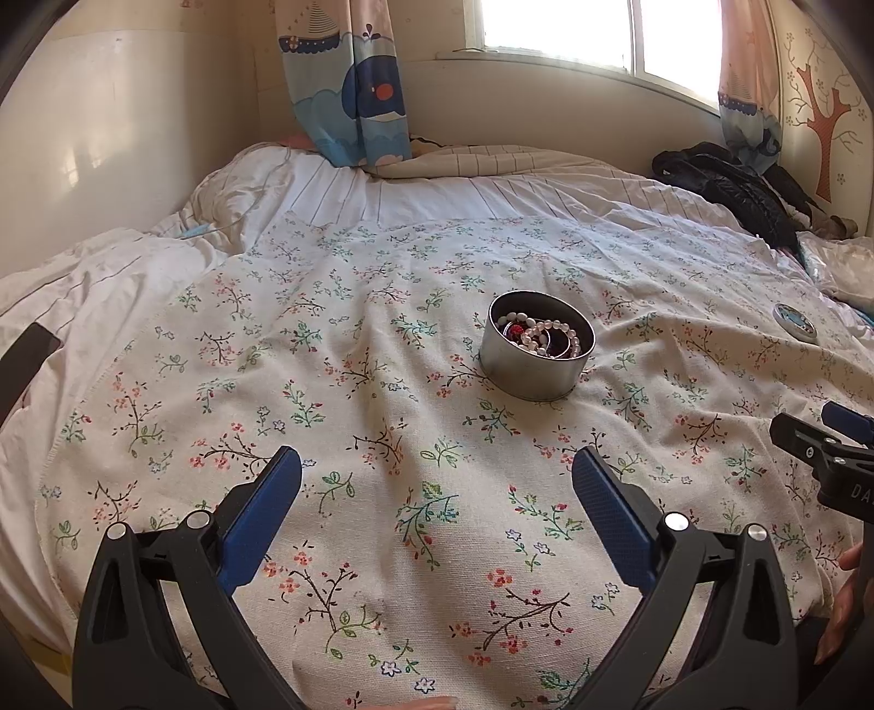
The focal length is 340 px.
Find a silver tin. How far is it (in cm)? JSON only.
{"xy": [526, 376], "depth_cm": 26.4}
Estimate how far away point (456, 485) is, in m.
0.185
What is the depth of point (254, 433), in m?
0.224
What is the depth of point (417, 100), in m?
0.886
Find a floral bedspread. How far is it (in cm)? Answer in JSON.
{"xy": [435, 555], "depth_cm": 15.0}
